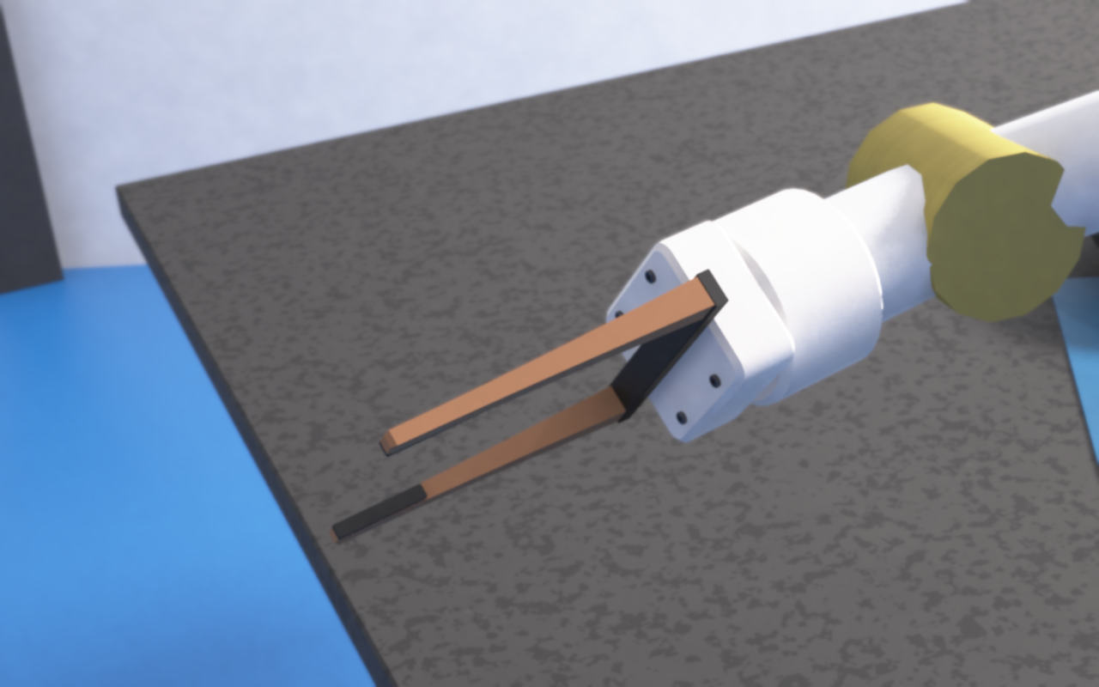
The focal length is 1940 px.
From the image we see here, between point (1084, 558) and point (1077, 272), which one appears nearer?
point (1084, 558)

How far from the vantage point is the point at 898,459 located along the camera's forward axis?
3.285 feet

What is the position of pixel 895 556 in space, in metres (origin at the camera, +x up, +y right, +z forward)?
(-0.100, 0.163, 0.915)

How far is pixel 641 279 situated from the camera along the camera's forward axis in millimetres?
686

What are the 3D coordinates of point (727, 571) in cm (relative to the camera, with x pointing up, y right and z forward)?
(-10.8, 8.4, 92.0)

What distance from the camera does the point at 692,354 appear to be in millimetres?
676

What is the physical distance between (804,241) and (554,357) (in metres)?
0.12

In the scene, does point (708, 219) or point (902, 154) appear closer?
point (902, 154)

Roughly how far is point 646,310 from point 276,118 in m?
3.28

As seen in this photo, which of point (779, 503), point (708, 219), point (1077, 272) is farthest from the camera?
point (708, 219)

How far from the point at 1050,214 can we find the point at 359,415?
50.7 cm

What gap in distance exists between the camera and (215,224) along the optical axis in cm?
145.8

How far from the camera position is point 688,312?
0.64 meters

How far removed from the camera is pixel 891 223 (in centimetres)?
70.8

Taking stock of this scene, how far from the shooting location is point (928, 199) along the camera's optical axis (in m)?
0.71

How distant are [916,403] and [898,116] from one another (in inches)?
12.73

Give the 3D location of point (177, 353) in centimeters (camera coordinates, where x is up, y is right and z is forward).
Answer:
(-1.8, -68.1, 355.5)

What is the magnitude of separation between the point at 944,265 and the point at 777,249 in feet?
0.25

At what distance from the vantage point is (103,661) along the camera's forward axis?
2.61 metres

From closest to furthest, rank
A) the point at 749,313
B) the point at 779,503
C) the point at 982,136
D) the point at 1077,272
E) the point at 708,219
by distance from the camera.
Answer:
the point at 749,313
the point at 982,136
the point at 779,503
the point at 1077,272
the point at 708,219

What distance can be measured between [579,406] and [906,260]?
131 millimetres

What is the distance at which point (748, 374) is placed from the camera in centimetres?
65.8
